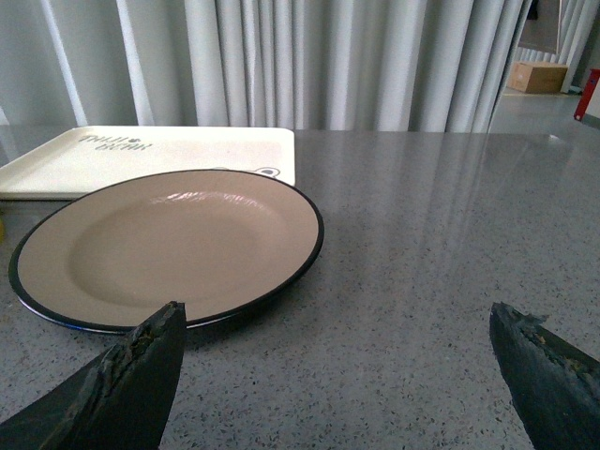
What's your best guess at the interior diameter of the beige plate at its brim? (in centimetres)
20.5 cm
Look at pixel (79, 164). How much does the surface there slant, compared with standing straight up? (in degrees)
87°
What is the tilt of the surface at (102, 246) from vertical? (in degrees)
59°
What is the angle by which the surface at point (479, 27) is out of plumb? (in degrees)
11°
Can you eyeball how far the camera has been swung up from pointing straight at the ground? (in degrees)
60°
